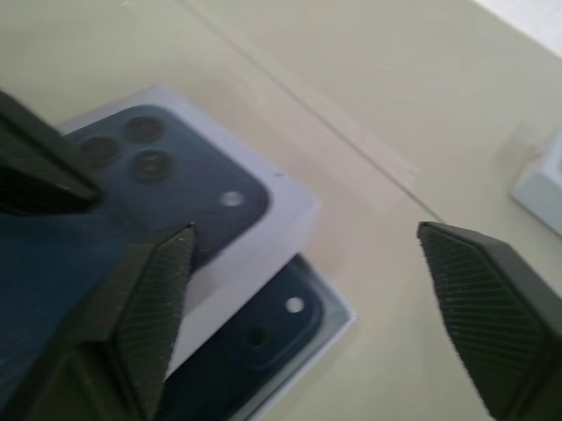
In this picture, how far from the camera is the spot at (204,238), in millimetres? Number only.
108

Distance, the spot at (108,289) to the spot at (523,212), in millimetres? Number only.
272

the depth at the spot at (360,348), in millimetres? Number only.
154

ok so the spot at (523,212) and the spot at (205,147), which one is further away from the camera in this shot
spot at (523,212)

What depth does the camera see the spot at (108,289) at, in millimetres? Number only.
64

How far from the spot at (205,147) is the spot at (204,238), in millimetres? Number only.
47

